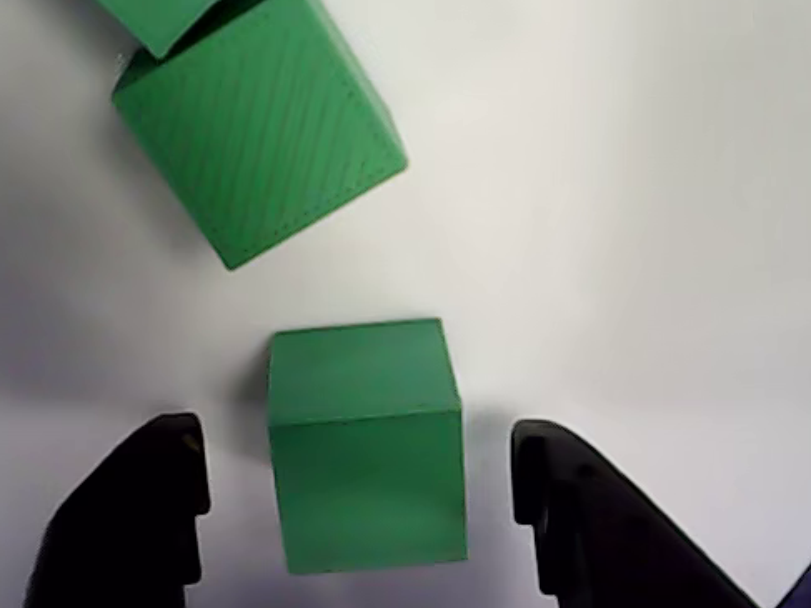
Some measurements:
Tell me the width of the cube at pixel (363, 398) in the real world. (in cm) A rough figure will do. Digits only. 2
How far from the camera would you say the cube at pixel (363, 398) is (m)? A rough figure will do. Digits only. 0.10
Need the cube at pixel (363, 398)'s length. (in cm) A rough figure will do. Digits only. 3
